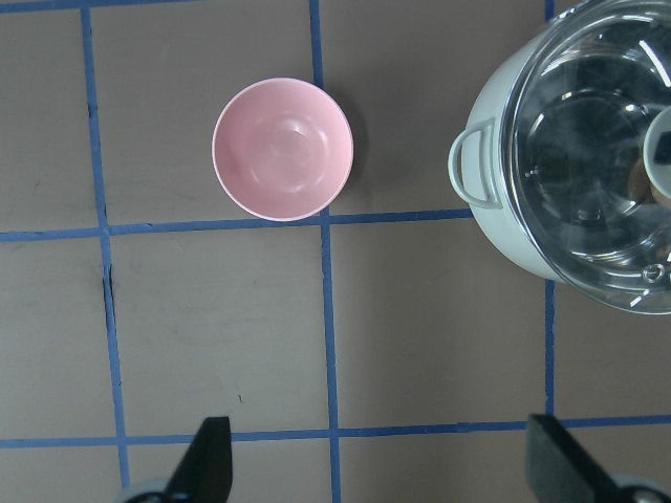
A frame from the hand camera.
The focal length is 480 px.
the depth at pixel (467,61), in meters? 0.500 meters or so.
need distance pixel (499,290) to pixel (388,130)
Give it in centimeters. Around 20.8 centimeters, point to point.
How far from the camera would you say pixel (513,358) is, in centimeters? Close to 52.8 centimeters.
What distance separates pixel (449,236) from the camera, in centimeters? Maybe 51.7 centimeters.
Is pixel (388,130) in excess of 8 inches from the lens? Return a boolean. true
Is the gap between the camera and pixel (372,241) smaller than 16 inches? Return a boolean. false
